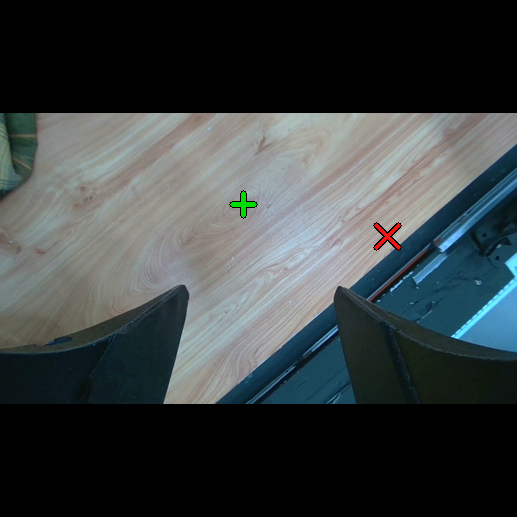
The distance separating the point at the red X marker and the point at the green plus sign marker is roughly 190mm.
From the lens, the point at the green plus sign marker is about 300mm away.
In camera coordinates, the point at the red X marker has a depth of 337mm.
